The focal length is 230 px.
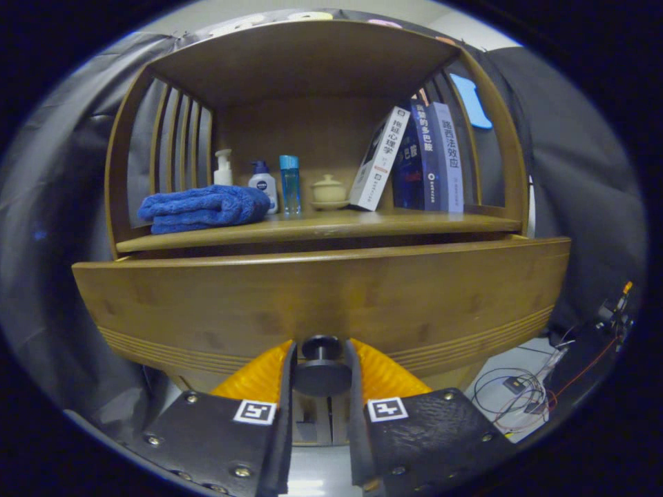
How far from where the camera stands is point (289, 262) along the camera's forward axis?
136 mm

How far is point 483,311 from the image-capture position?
15.0 cm

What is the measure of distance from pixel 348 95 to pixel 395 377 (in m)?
0.661

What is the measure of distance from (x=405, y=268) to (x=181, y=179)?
0.443 m

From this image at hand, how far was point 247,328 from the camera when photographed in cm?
14.5

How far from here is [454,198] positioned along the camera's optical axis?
354 millimetres

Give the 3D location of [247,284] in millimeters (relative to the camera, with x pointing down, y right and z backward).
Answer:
(27, -54, -138)

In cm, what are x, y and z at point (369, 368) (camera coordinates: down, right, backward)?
(7.3, 2.1, -10.4)

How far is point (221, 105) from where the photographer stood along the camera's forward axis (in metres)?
0.434

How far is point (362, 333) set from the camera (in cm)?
14.8

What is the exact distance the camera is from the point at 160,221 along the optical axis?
0.245 m

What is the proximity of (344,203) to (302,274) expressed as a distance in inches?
13.38

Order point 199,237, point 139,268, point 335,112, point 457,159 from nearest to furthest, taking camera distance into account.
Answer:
point 139,268, point 199,237, point 457,159, point 335,112

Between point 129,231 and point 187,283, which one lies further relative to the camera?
point 129,231

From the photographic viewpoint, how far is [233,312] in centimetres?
14.2

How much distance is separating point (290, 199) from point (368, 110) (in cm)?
36.1

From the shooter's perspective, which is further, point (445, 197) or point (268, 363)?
point (445, 197)

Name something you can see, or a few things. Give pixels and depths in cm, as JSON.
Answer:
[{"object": "lidded cup", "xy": [329, 190], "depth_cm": 43.5}, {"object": "folded blue towel", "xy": [203, 207], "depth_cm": 24.7}, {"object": "countertop", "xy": [400, 222], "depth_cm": 20.6}, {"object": "blue bottle", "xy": [289, 183], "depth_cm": 45.0}, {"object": "white pump bottle", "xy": [223, 170], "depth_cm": 44.3}]
